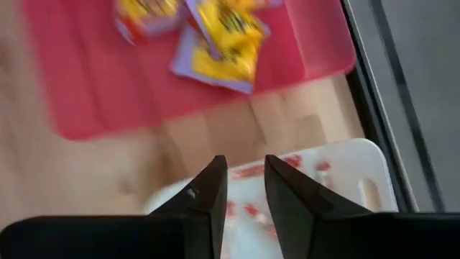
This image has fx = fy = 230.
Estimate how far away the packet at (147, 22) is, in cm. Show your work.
Actual size ≈ 6.3 cm
Endpoints: (116, 22), (182, 22)
Apparent size = 182 − 116 = 66 px
Distance from the camera = focal length × actual size / apparent size = 230 × 6.3 / 66 = 22.0 cm
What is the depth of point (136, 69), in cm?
23.3
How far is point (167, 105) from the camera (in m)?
0.237
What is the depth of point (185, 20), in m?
0.235
